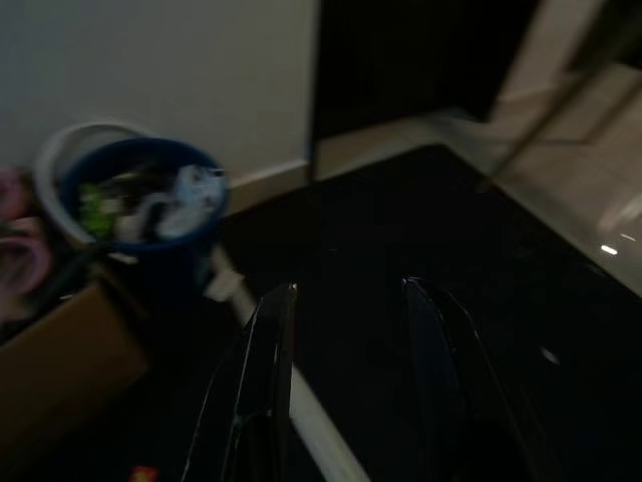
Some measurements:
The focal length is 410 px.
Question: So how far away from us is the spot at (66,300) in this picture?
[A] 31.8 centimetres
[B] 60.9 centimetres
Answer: B

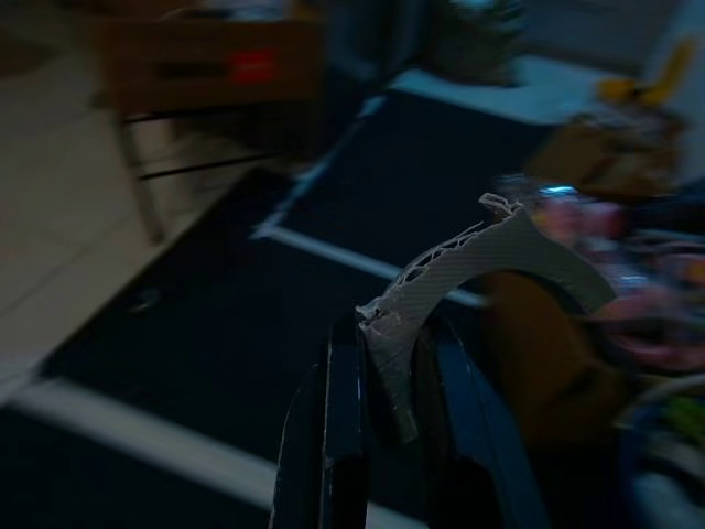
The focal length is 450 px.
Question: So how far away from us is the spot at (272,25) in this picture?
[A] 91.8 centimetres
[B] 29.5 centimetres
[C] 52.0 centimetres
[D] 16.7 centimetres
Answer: A

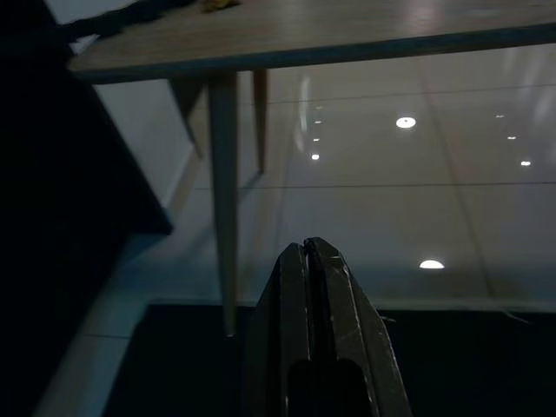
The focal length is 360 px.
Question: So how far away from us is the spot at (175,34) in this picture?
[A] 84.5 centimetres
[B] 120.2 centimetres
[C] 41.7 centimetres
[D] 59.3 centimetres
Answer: C

